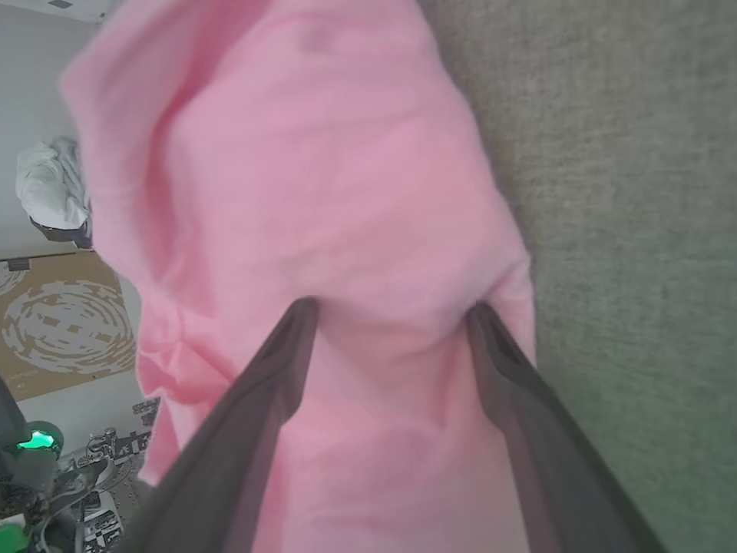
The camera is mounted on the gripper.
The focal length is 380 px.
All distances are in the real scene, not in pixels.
dist pixel column 506, row 400 to pixel column 715, row 504 = 5.1 centimetres
dist pixel column 673, row 512 to pixel column 619, row 163 = 7.9 centimetres
dist pixel column 656, row 331 to pixel column 576, row 415 = 2.9 centimetres
camera range to pixel column 656, row 331 = 7.9 centimetres
depth to pixel column 576, row 415 = 9.4 centimetres
lens-to-pixel column 715, row 504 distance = 7.6 centimetres
